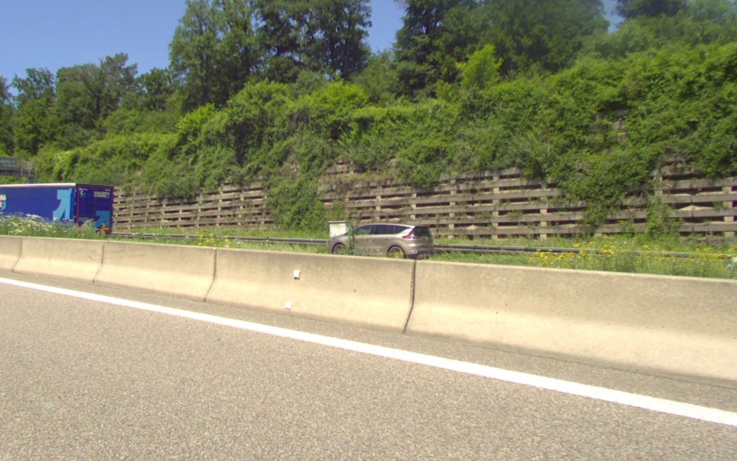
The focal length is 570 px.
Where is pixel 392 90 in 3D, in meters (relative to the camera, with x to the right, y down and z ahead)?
(2.72, -16.18, 68.11)

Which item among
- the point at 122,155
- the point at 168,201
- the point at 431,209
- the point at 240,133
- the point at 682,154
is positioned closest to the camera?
the point at 682,154

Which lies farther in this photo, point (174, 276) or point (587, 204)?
point (587, 204)

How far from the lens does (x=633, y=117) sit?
2757cm

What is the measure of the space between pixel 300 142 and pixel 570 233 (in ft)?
61.6

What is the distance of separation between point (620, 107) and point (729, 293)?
25.4m

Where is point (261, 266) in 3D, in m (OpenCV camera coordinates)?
(-1.54, 0.50, 8.11)

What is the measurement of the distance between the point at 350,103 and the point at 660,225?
1921cm

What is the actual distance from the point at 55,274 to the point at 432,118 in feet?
83.1

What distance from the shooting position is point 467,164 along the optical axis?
31.6 meters

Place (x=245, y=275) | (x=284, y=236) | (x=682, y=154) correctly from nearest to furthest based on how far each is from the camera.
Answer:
1. (x=245, y=275)
2. (x=682, y=154)
3. (x=284, y=236)

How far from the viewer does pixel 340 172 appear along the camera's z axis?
121 ft

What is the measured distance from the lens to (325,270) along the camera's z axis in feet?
24.5

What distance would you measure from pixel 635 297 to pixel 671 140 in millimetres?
23840

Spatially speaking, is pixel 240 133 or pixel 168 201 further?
pixel 168 201

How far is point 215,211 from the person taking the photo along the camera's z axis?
1692 inches

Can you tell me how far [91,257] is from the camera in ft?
35.6

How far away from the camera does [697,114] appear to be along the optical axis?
26.1 meters

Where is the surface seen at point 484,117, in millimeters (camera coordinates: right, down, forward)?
(6181, -5997, 31799)

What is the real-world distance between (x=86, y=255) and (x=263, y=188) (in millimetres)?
29166

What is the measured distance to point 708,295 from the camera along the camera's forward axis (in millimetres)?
5179

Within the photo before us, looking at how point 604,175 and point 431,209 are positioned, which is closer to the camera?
point 604,175

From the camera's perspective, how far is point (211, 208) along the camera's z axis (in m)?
42.9
